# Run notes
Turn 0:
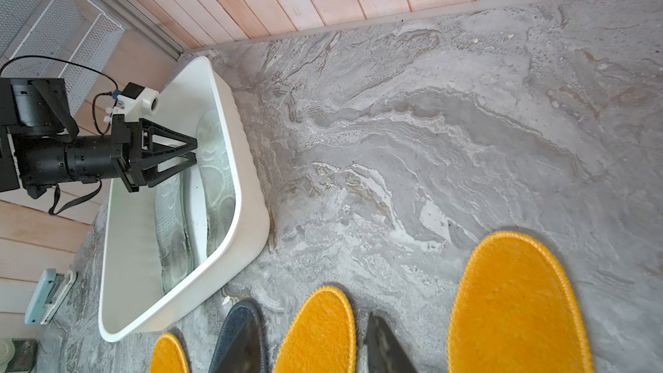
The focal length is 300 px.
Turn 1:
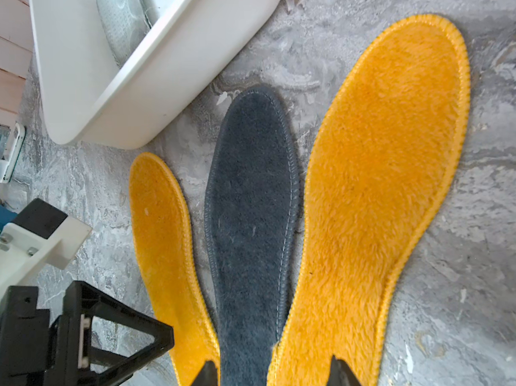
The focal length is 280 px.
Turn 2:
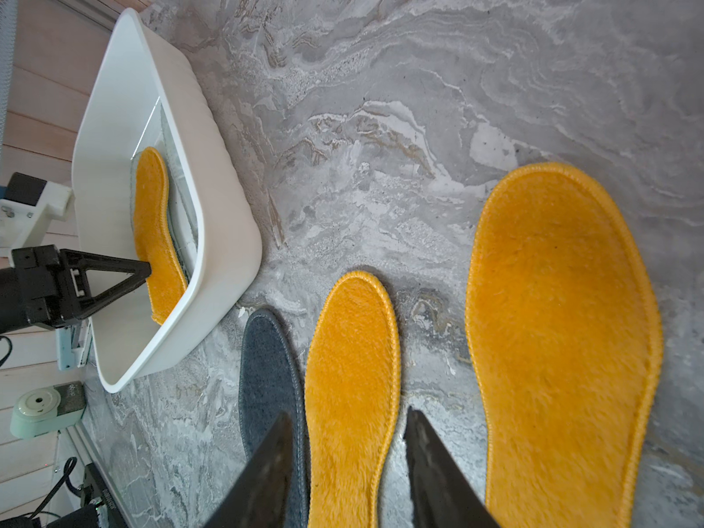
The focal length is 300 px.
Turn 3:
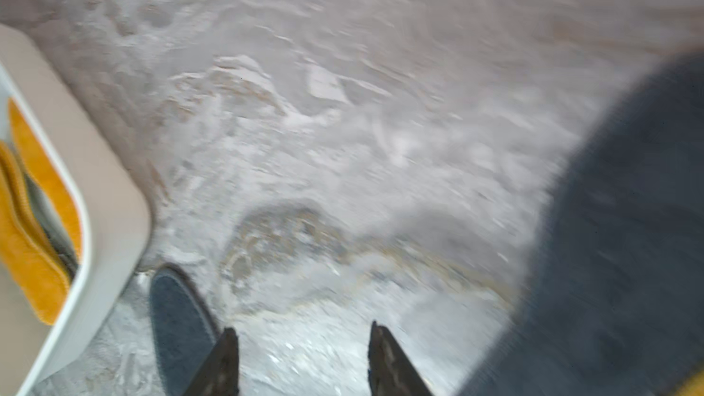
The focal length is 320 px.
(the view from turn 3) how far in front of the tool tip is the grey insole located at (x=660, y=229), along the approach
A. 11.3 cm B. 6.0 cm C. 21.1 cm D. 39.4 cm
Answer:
B
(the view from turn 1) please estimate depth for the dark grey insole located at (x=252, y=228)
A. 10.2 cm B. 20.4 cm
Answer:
B
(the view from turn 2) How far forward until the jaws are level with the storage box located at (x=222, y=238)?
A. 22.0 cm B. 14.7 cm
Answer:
B
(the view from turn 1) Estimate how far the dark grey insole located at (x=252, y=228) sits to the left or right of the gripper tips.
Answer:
1.9 cm left
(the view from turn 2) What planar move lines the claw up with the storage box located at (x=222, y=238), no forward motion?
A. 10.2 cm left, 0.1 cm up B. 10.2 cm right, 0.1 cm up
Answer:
A
